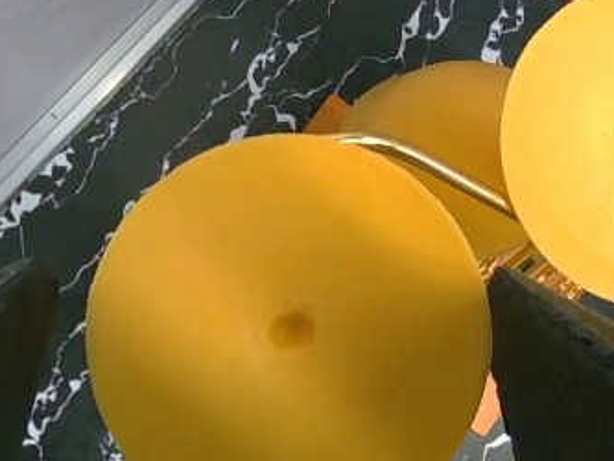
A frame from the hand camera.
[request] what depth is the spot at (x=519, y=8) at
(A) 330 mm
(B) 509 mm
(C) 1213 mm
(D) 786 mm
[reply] B
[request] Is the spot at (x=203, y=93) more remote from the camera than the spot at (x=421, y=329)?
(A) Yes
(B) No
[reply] A
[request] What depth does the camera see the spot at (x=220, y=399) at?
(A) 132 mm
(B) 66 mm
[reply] A
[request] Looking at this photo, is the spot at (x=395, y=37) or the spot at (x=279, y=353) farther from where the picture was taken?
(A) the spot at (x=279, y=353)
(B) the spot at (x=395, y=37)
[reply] B
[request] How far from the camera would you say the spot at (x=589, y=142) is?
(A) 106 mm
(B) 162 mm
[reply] B
